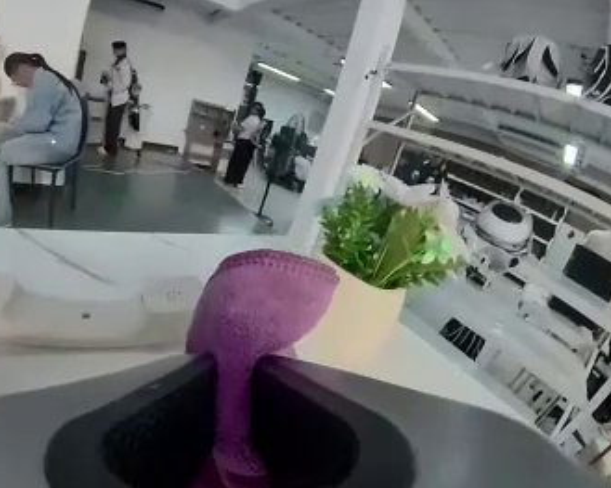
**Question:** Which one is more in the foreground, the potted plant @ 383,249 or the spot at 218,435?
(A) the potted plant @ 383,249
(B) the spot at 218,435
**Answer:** (B)

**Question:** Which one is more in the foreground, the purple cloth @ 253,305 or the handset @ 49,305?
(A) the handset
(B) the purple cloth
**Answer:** (B)

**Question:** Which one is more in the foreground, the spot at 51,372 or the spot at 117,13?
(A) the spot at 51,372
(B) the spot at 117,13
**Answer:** (A)

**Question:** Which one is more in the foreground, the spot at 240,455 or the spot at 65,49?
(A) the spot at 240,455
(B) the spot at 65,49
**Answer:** (A)

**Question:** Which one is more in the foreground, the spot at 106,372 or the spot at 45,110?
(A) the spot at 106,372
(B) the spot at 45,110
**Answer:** (A)

